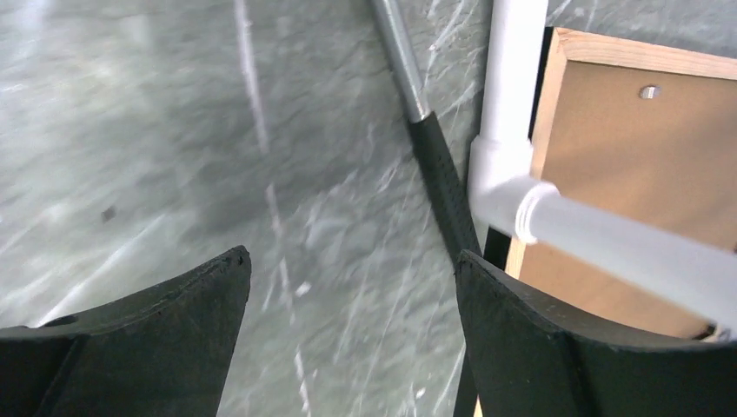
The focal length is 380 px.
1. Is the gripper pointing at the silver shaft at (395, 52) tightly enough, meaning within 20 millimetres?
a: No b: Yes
a
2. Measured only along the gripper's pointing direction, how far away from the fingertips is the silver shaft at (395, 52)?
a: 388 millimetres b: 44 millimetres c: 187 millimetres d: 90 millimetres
d
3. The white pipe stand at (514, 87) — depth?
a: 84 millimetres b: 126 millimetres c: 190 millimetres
c
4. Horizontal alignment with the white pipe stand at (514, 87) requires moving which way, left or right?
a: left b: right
b
